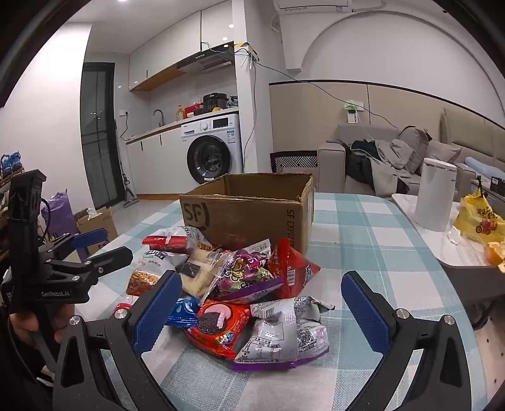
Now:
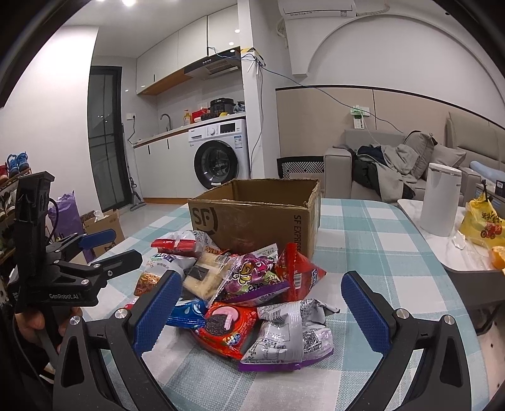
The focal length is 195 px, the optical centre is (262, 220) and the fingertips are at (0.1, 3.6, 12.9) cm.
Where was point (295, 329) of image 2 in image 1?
[289, 328]
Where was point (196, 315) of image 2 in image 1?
[188, 314]
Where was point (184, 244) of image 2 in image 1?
[175, 241]
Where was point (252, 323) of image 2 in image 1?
[246, 321]
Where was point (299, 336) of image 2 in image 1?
[293, 334]
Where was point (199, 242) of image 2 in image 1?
[191, 239]
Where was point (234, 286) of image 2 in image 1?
[226, 284]
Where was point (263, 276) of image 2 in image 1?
[256, 273]
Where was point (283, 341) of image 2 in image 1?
[277, 340]
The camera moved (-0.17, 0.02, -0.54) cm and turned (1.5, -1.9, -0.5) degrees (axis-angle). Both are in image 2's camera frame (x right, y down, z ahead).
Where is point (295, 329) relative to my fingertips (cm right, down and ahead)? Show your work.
Same point in image 1: (289, 328)
Lens distortion: too large to triangulate
Depth: about 13.5 cm
Right of the camera: about 2.6 cm
Down from the camera: about 8.7 cm
From the fingertips = (right, down, depth) - fingertips = (2.6, 8.7, 13.5) - (0.1, 3.6, 12.9) = (2.5, 5.1, 0.6) cm
Between the fingers? no
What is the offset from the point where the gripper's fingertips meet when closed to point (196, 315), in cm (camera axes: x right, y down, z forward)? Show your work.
Same point in image 1: (188, 314)
Lens distortion: too large to triangulate
Depth: about 16.5 cm
Right of the camera: about -6.4 cm
Down from the camera: about 9.3 cm
From the fingertips = (right, down, depth) - fingertips = (-6.4, 9.3, 16.5) - (0.1, 3.6, 12.9) = (-6.5, 5.7, 3.6) cm
Between the fingers? no
